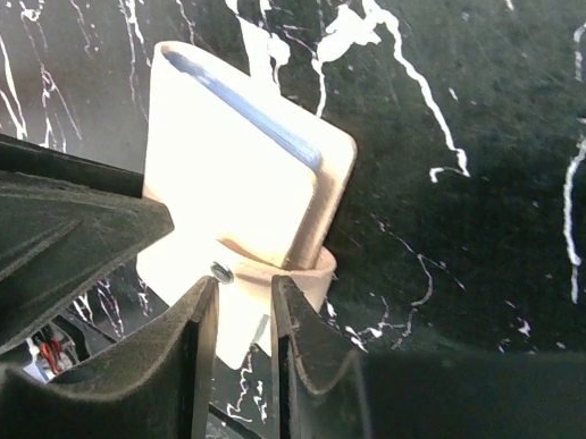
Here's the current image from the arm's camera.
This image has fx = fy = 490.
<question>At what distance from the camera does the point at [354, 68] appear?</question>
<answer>Roughly 131 millimetres from the viewpoint.</answer>
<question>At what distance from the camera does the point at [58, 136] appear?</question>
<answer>Roughly 258 millimetres from the viewpoint.</answer>
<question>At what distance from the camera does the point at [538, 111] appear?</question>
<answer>Roughly 108 millimetres from the viewpoint.</answer>
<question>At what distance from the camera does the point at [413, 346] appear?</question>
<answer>Roughly 156 millimetres from the viewpoint.</answer>
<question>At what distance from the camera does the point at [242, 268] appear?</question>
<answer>Roughly 163 millimetres from the viewpoint.</answer>
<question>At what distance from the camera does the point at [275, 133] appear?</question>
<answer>Roughly 151 millimetres from the viewpoint.</answer>
